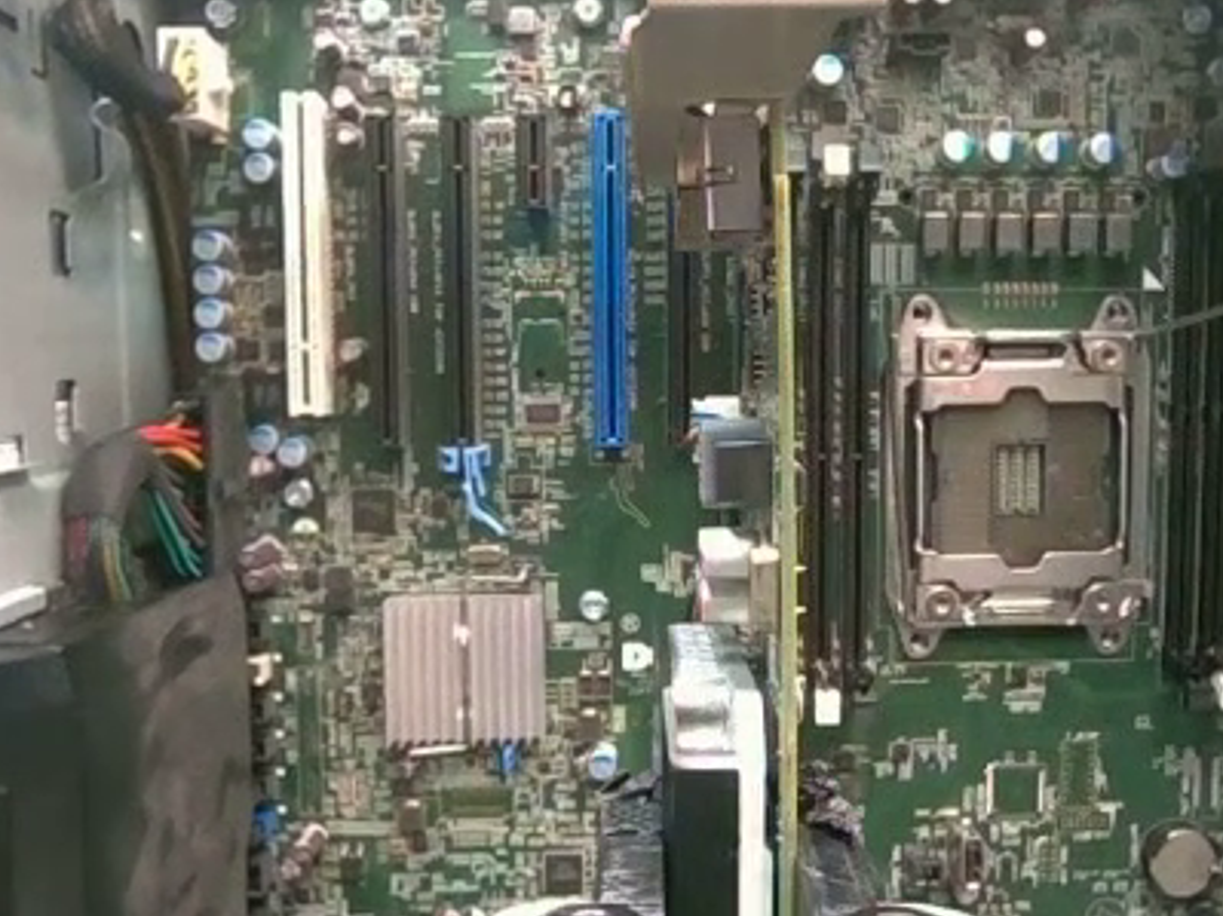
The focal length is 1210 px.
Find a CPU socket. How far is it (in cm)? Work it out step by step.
Pixel: (1019, 448)
Opposite edges: (1015, 330), (1020, 625)
Size in the image = √((1020 - 1015)² + (625 - 330)²) = 295 px
Physical size ≈ 8.3 cm
Distance = focal length × physical size / size in the image = 1210 × 8.3 / 295 = 34.0 cm
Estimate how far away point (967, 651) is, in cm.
34.8
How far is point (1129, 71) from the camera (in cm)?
33.7
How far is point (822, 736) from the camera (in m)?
0.35
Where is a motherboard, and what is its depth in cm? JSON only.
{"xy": [1052, 173], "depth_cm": 33.8}
